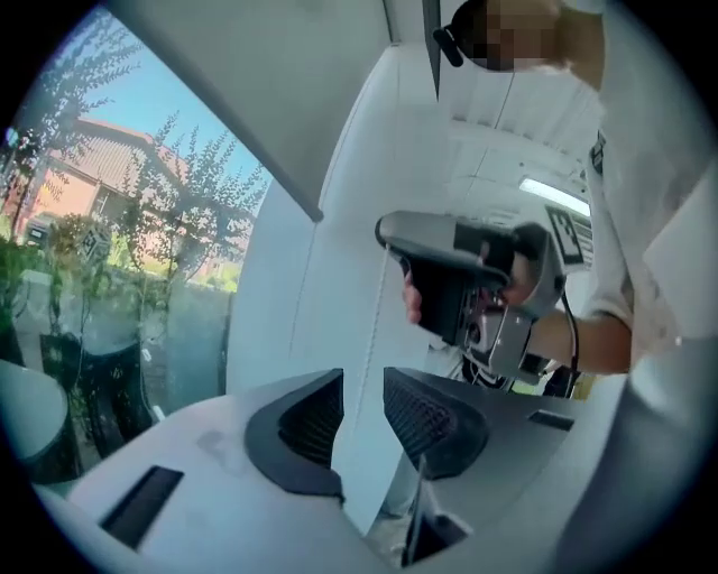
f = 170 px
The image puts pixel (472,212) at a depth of 211 centimeters.
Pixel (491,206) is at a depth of 186 centimeters.
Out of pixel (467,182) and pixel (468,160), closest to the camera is pixel (468,160).
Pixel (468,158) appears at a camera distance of 133 centimeters.
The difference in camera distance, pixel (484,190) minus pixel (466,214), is -57 centimeters.
